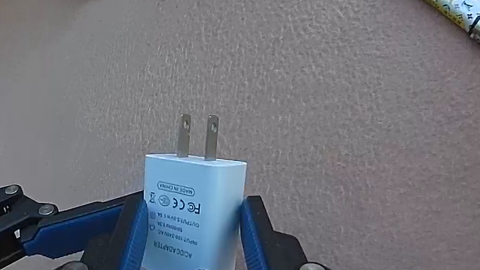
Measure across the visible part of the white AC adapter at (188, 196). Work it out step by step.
Real size ~ 3.7 cm
Edges: (144, 195), (243, 199)
Size in pixels = sqrt((243 - 144)**2 + (199 - 195)**2) = 99 px
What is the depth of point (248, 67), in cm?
19.9
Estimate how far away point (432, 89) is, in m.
0.143
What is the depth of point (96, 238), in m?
0.096
